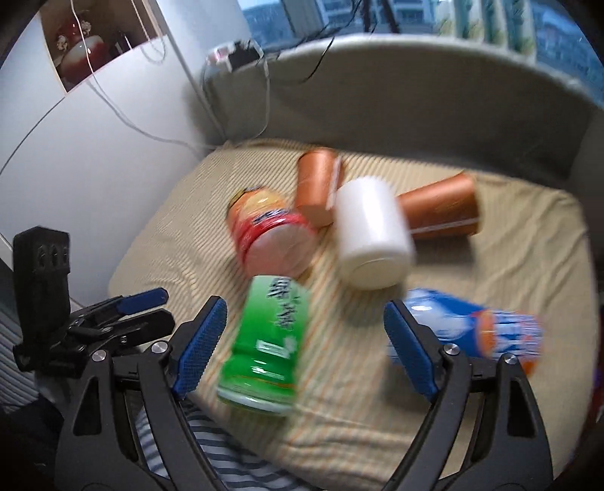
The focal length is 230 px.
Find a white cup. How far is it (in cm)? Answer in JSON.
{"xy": [376, 249], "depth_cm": 17.9}
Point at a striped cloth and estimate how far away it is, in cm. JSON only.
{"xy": [355, 420], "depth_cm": 14.9}
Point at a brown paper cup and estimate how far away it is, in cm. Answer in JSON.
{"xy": [443, 208], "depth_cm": 19.8}
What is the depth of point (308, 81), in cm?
35.1
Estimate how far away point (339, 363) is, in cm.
18.7
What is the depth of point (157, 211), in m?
0.465
